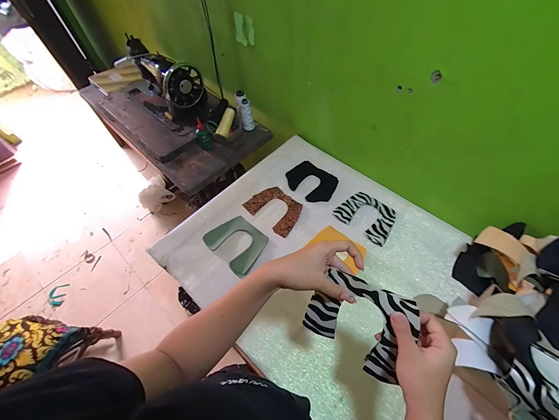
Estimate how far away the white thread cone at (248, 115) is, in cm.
89.4
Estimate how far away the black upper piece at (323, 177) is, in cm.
78.6
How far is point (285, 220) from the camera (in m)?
0.737
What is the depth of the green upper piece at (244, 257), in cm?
67.3
